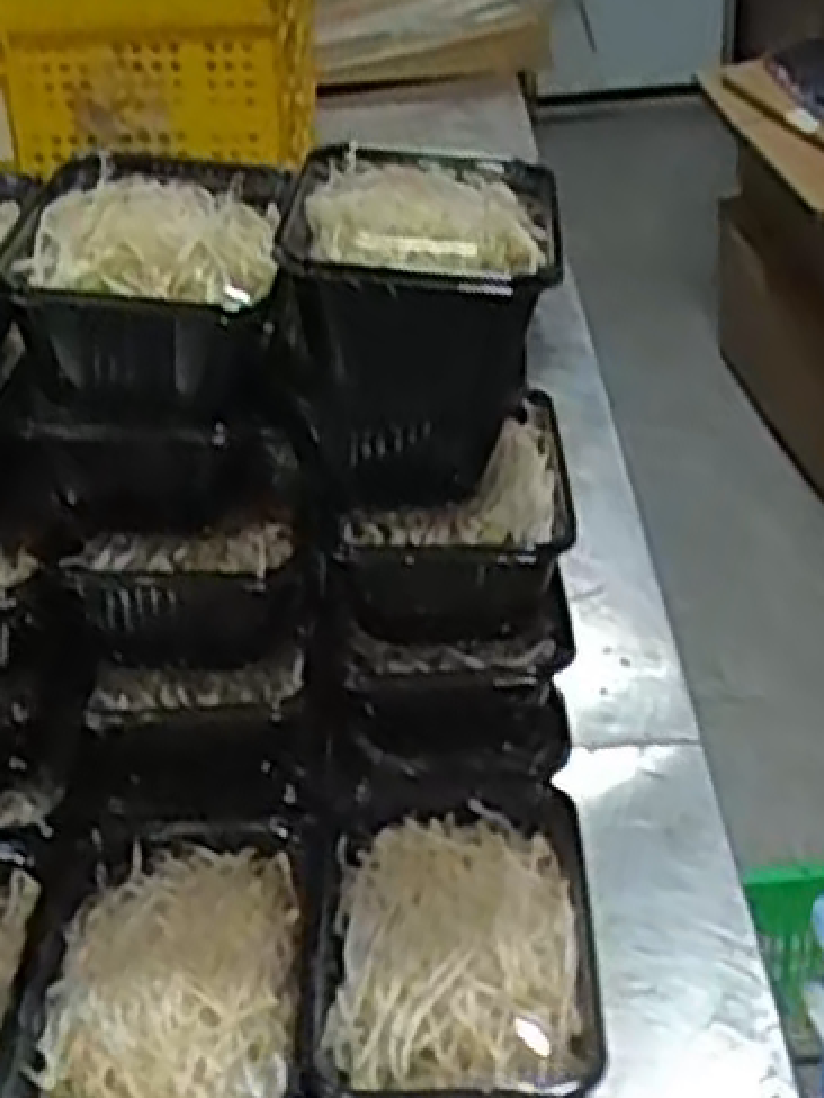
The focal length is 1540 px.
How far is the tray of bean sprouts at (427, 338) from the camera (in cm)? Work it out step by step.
Endpoints: (418, 152), (418, 503)
Real span: about 16.4 cm
Span in pixels = 503 - 152 = 351 px
Distance from the camera = focal length * real span / span in pixels = 1540 * 16.4 / 351 = 72.0 cm
